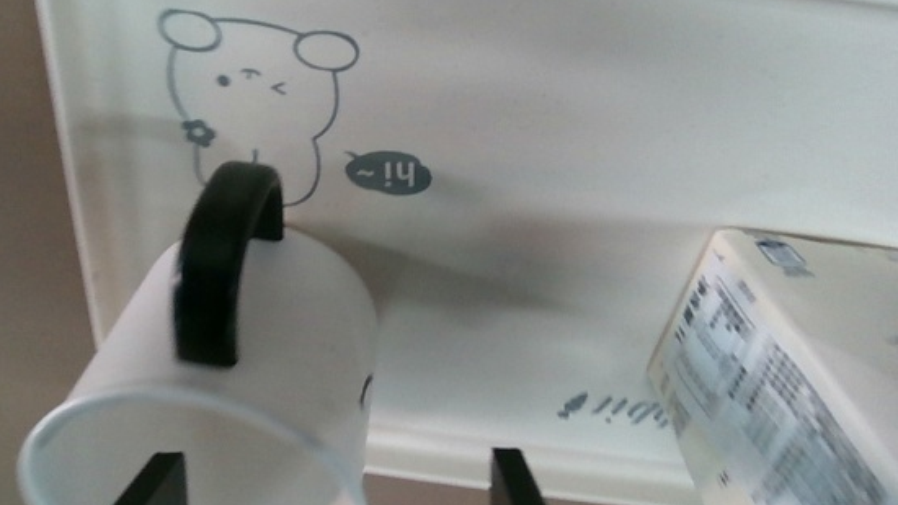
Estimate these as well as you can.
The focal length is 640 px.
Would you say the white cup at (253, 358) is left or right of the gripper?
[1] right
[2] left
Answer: 2
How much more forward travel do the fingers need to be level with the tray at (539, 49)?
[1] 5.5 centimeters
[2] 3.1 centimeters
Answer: 2
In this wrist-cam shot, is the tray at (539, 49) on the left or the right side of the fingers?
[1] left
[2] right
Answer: 2
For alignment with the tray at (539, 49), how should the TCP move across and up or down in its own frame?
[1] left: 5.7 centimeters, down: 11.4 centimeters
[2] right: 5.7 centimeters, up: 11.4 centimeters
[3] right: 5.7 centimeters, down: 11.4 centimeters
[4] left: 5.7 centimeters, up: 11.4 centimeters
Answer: 2
